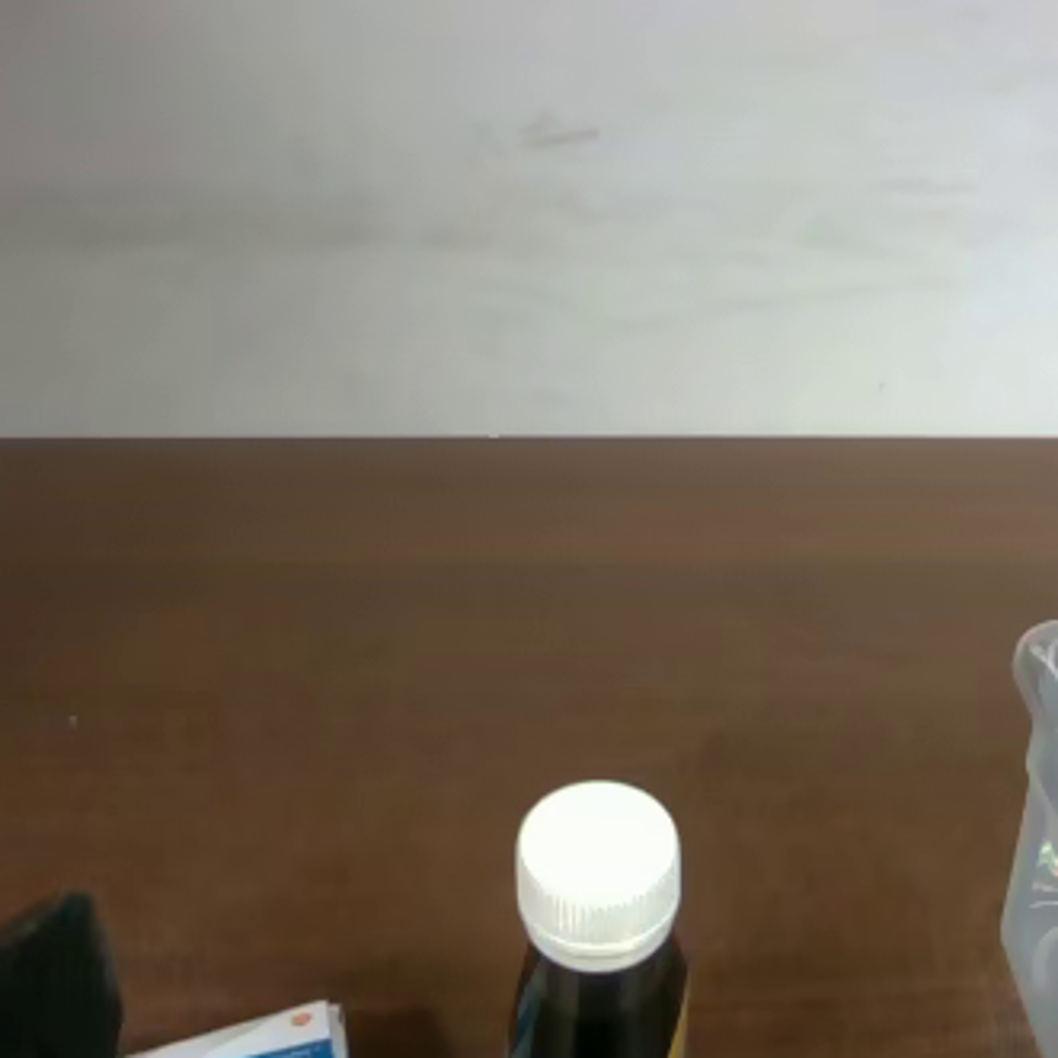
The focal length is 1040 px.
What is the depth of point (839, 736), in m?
0.386
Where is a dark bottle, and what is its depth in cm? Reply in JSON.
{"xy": [596, 1040], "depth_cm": 18.8}
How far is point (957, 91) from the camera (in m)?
0.528
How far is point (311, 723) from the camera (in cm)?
39.4
